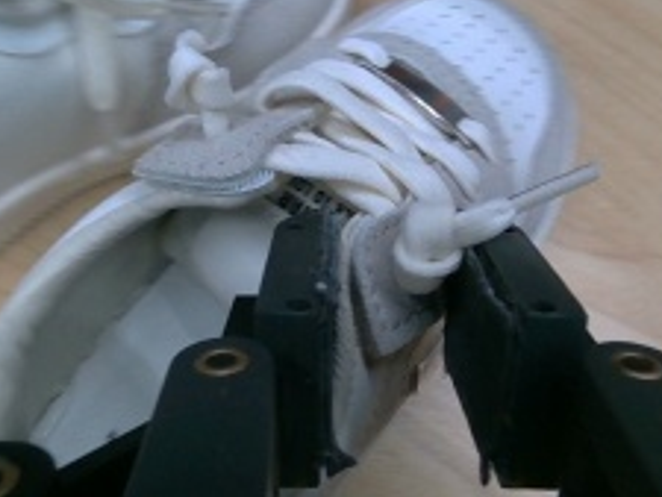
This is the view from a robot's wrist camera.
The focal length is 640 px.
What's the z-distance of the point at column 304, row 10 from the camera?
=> About 158 millimetres.
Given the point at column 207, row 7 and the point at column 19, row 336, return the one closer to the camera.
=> The point at column 19, row 336.
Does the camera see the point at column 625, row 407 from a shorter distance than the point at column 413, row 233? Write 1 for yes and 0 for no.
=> 1
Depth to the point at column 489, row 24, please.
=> About 145 millimetres.
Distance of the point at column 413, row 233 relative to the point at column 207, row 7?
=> About 81 millimetres.
